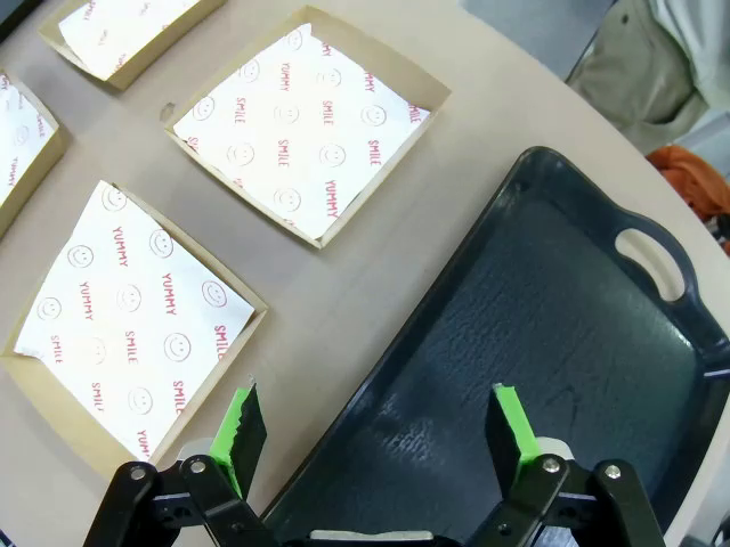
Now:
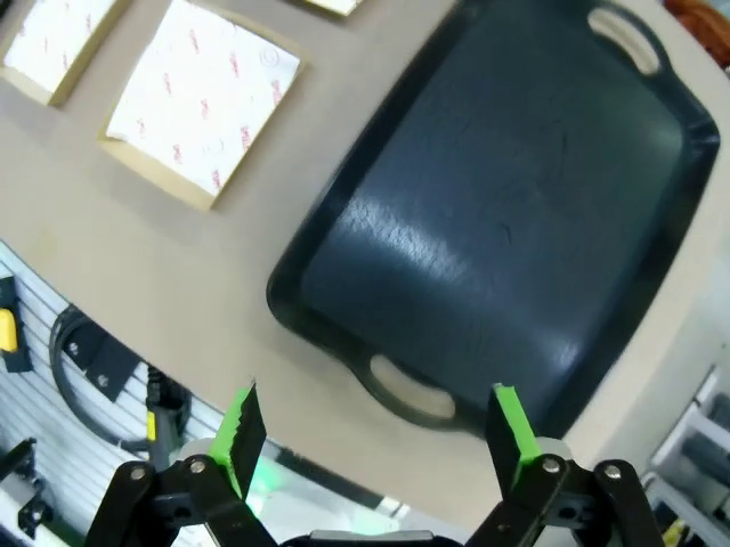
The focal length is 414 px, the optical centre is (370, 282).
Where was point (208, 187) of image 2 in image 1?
[134, 449]
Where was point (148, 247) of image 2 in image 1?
[67, 493]
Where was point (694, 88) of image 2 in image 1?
[712, 303]
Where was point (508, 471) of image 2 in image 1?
on the gripper
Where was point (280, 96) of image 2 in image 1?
[225, 347]
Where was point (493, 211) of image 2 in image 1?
[484, 501]
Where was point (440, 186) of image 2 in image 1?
[424, 478]
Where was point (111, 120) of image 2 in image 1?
[19, 334]
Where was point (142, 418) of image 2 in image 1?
out of view
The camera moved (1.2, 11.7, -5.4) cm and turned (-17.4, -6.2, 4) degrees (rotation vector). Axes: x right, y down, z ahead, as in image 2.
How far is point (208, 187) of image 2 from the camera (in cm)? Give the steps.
Match in image 1: (134, 449)
Lens distortion: too large to triangulate
Estimated depth ≈ 30.5 cm
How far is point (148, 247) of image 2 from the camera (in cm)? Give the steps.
Match in image 1: (67, 493)
Lens distortion: too large to triangulate
Estimated depth ≈ 31.4 cm
